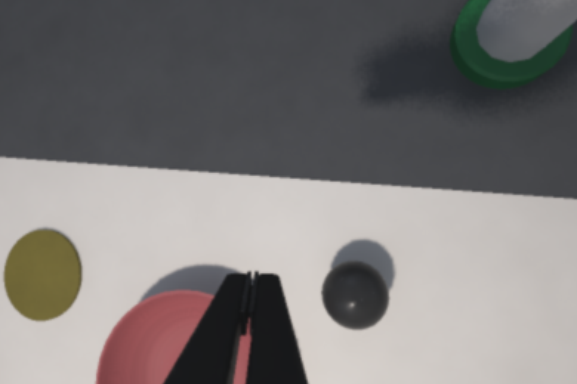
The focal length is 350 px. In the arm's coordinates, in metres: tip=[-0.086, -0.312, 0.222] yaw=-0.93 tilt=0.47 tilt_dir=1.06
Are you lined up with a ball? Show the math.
Ball: at (355, 296)
Spot straight below the gripper: (320, 236)
Gap right in the picture ≈ 0.033 m
Gap up in the picture ≈ -0.041 m
Picture right, in the arm's axes = (cos(yaw), sin(yaw)) = (cos(-0.93), sin(-0.93)) = (0.598, -0.802)
Picture up, in the arm's axes = (-sin(yaw), cos(yaw)) = (0.802, 0.598)
Move = gap right × picture right + gap up × picture up = 0.033 × (0.598, -0.802) + (-0.041) × (0.802, 0.598) = (-0.013, -0.051) m
New position = tip + move = (-0.086, -0.312) + (-0.013, -0.051) = (-0.099, -0.363) m
Distance to move = √((-0.013)² + (-0.051)²) = 0.053 m
Lined up (within 0.02 m)? 0.053 ≥ 0.02, so no
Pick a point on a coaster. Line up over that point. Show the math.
Coaster: at (43, 275)
Spot straight below the gripper: (320, 236)
Gap right in the picture ≈ -0.310 m
Gap up in the picture ≈ -0.052 m
Picture right, in the arm's axes = (cos(yaw), sin(yaw)) = (cos(-0.93), sin(-0.93)) = (0.598, -0.802)
Picture up, in the arm's axes = (-sin(yaw), cos(yaw)) = (0.802, 0.598)
Move = gap right × picture right + gap up × picture up = -0.310 × (0.598, -0.802) + (-0.052) × (0.802, 0.598) = (-0.227, 0.218) m
New position = tip + move = (-0.086, -0.312) + (-0.227, 0.218) = (-0.313, -0.094) m
Distance to move = √((-0.227)² + 0.218²) = 0.315 m
Lined up already (within 0.02 m)? 0.315 ≥ 0.02, so no
